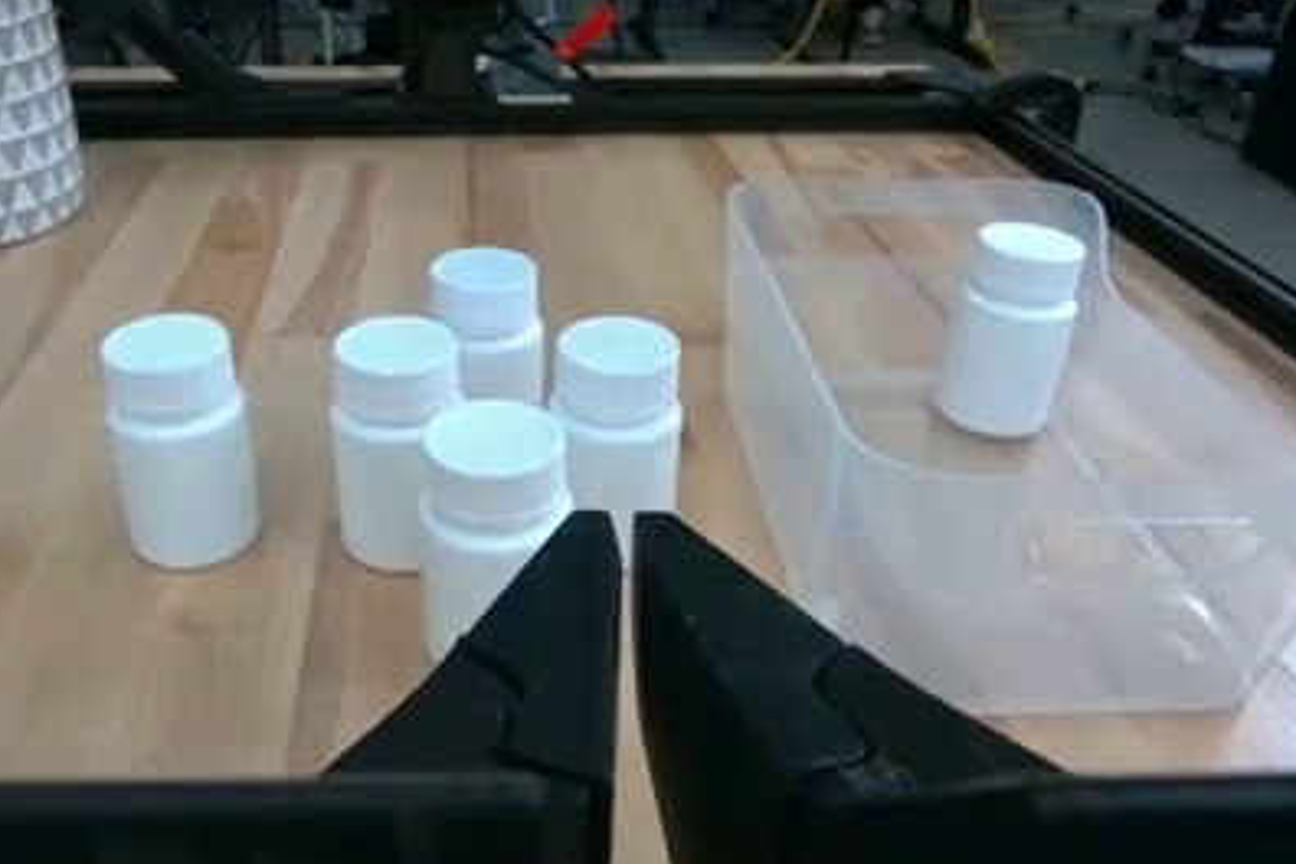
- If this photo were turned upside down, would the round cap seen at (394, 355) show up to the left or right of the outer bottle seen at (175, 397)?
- left
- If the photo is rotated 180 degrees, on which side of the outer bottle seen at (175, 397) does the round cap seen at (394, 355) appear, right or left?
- left
